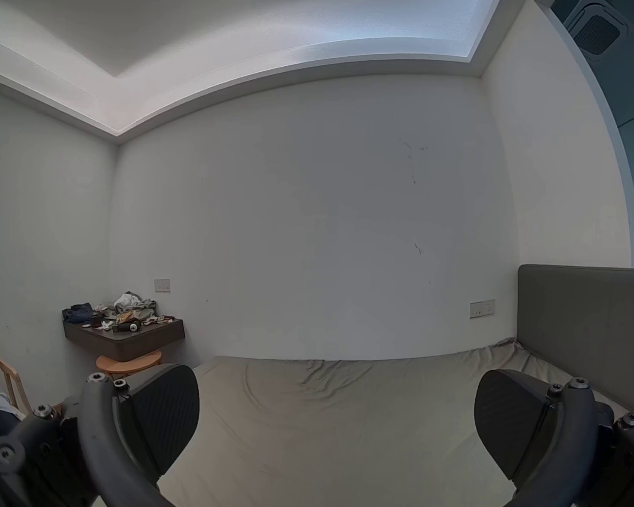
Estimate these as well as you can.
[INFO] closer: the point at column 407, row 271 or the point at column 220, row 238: The point at column 407, row 271
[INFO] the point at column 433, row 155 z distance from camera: 1.28 metres
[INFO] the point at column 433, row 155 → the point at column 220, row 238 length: 1.45 metres
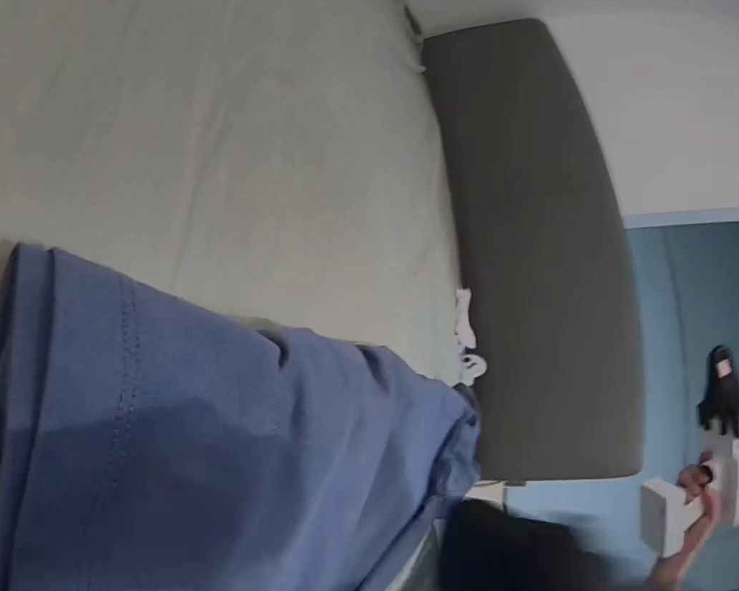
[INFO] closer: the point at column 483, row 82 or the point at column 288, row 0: The point at column 288, row 0
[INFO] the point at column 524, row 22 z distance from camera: 1.26 metres
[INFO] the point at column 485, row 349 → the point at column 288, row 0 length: 0.95 metres
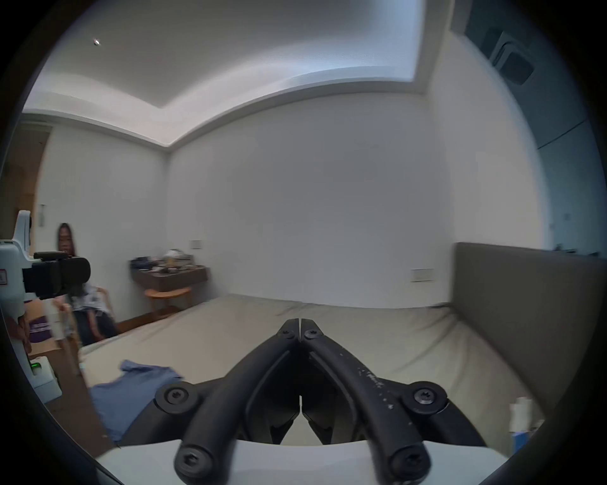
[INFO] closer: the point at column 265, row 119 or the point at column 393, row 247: The point at column 393, row 247
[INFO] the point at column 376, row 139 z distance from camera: 1.18 metres
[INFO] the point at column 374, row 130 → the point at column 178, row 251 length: 2.47 metres
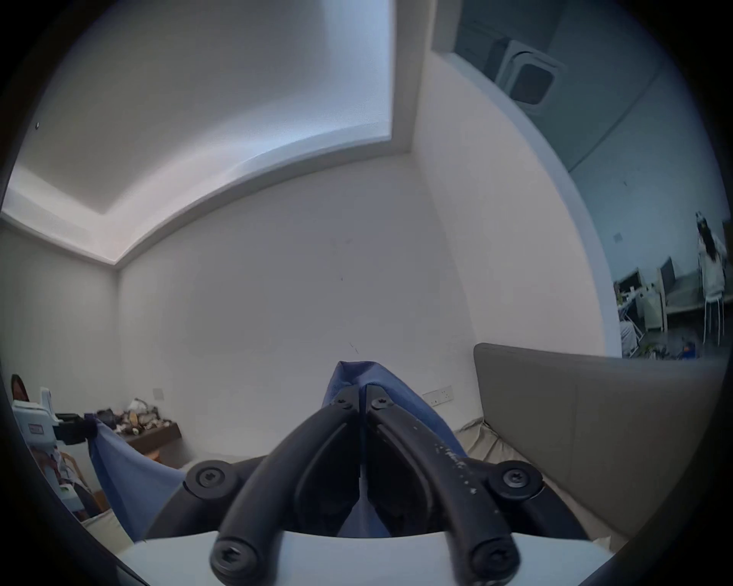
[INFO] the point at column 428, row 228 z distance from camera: 1.24 metres
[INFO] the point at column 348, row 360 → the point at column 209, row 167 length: 1.89 metres
